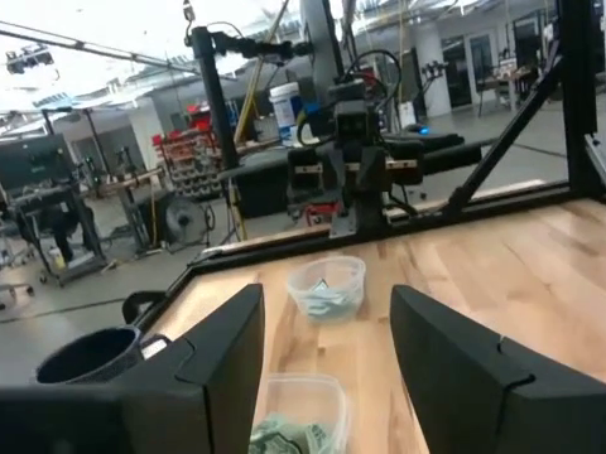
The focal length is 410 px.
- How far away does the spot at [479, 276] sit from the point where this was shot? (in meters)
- 0.520 m.
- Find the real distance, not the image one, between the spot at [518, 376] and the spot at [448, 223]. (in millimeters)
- 692 mm.
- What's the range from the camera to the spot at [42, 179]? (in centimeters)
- 363.1 cm.
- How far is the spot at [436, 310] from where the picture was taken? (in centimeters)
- 8.9 cm.
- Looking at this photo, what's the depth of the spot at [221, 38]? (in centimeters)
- 110.0 cm.
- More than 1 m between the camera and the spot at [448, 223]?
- No.
